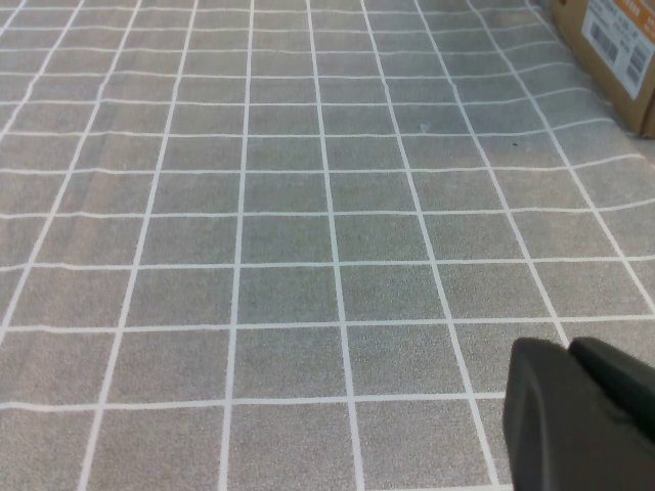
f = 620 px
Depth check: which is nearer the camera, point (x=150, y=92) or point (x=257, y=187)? Point (x=257, y=187).
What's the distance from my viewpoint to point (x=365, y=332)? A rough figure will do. 27 centimetres.
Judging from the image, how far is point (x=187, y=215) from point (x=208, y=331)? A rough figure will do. 8 centimetres.
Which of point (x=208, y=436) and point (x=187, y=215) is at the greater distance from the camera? Point (x=187, y=215).
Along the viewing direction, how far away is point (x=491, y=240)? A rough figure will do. 31 centimetres.
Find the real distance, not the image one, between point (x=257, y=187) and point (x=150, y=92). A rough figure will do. 13 centimetres.
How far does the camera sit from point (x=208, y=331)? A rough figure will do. 27 centimetres.
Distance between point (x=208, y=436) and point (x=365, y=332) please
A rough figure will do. 8 centimetres.
